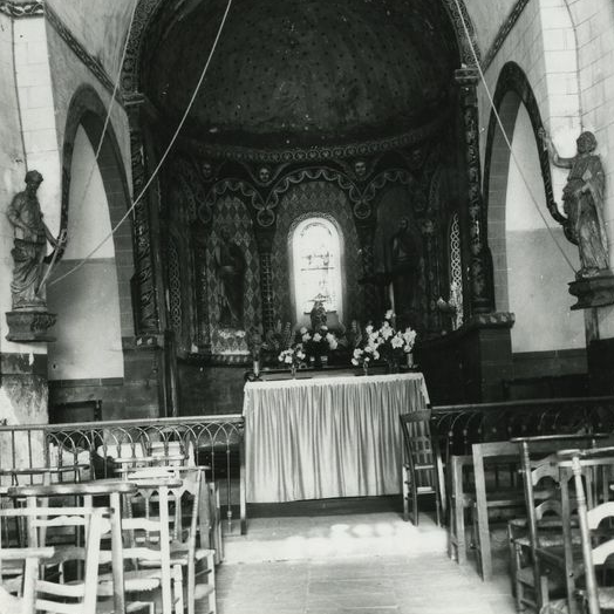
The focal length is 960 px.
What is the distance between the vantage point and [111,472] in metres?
10.1

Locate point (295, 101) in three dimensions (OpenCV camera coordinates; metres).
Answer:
(-0.19, -3.42, 15.96)

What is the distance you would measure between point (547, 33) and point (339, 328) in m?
7.14

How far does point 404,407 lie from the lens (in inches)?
338

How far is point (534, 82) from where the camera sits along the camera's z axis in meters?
9.73

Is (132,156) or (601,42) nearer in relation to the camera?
(601,42)

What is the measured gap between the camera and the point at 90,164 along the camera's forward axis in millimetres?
11970

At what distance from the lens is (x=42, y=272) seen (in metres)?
9.05

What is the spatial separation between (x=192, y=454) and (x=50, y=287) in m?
6.85

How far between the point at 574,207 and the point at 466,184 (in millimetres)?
3591

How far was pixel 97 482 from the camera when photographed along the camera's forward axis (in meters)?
3.87

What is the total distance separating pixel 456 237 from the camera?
46.5 feet

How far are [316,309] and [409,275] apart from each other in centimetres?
164

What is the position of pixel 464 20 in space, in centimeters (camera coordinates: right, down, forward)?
(202, -368, 1236)

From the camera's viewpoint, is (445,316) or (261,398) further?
(445,316)

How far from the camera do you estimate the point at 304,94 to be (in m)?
15.9

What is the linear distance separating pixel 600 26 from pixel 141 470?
6.19m

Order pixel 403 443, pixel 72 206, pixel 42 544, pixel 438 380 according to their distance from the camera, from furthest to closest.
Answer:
pixel 438 380
pixel 72 206
pixel 403 443
pixel 42 544

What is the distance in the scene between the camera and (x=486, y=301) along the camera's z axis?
11.9 m

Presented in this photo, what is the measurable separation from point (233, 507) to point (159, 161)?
6386 millimetres

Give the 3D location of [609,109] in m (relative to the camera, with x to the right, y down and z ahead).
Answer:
(2.73, -1.78, 8.72)

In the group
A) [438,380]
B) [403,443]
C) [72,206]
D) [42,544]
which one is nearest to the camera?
[42,544]
